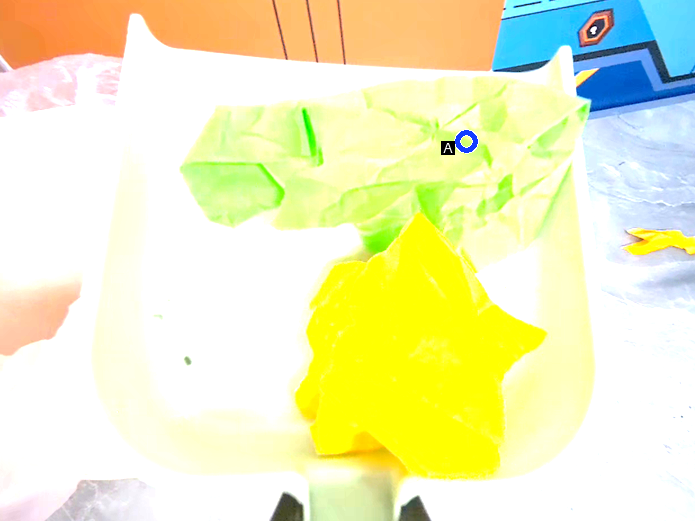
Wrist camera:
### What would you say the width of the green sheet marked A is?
2.0 inches

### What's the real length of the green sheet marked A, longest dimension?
4.2 inches

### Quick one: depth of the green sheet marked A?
4.4 inches

